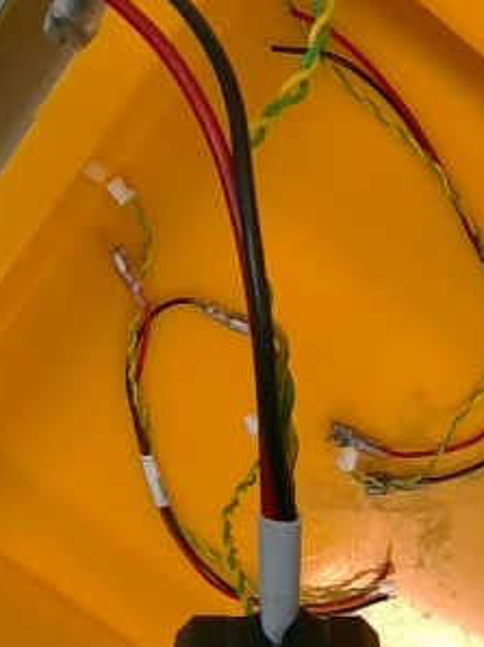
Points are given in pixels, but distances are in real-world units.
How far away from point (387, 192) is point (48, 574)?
208 mm

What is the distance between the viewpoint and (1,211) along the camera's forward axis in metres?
0.218

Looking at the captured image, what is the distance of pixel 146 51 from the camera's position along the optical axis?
194 millimetres

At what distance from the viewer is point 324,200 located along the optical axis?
26.8cm

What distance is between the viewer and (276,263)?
28.0 centimetres

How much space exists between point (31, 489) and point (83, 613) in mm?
60

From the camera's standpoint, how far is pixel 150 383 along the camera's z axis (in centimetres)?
30.9

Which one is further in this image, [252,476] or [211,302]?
[252,476]

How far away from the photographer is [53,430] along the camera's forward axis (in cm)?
32.6

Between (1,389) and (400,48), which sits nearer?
(400,48)

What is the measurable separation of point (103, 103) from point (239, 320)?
0.108 m

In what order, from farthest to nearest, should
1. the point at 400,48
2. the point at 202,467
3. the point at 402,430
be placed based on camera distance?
the point at 202,467 > the point at 402,430 > the point at 400,48

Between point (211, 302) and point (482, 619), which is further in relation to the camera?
point (482, 619)

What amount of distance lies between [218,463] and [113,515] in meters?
0.050

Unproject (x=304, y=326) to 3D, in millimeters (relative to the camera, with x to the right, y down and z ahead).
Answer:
(21, 1, 289)

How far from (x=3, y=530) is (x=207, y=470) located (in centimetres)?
9.1

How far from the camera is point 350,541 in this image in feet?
1.069

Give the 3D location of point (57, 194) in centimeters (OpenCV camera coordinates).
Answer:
(-4.6, -3.2, 21.3)

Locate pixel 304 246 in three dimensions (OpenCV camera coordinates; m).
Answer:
(0.020, -0.025, 0.276)

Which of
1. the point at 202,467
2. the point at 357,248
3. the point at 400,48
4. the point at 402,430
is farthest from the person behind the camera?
the point at 202,467

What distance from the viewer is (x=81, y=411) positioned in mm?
320

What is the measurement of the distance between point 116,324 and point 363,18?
13.3 cm

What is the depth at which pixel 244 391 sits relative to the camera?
30.4 cm
